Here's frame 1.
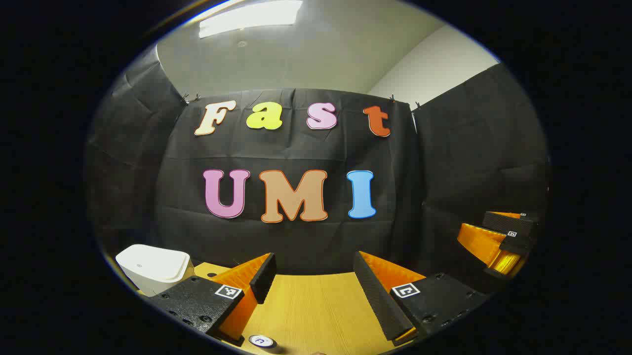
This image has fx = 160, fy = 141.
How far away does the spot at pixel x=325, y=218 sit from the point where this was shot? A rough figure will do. The camera is 77 cm from the spot at pixel x=325, y=218.
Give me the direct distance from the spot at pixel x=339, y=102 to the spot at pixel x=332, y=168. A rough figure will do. Roughly 50 cm.
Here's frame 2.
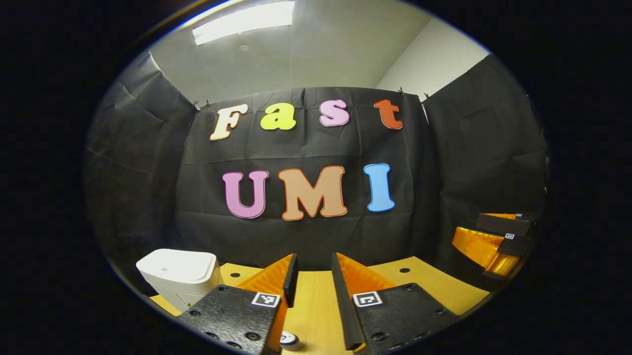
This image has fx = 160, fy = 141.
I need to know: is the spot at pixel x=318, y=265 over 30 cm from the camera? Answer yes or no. yes
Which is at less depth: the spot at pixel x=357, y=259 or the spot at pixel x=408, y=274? the spot at pixel x=408, y=274
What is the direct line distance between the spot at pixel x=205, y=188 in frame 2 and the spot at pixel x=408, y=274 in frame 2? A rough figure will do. Somewhere around 127 cm.
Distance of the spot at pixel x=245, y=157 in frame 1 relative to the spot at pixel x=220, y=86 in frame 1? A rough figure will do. About 196 cm.
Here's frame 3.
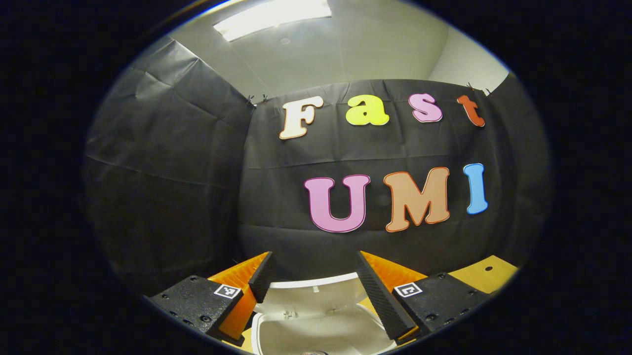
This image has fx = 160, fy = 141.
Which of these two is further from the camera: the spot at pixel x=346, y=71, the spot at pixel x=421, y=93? The spot at pixel x=346, y=71, I'd say.
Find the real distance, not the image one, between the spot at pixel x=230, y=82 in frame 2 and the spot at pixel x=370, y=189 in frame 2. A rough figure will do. Just about 238 cm.
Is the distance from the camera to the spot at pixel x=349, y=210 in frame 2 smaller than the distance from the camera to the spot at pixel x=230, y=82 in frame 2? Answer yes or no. yes
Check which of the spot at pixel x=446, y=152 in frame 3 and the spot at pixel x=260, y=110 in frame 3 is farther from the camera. The spot at pixel x=260, y=110 in frame 3 is more distant.
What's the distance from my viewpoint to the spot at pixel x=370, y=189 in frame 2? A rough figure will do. Approximately 78 cm.
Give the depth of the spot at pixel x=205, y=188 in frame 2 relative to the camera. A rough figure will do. Approximately 82 cm.
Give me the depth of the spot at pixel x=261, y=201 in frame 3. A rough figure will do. Maybe 82 cm.
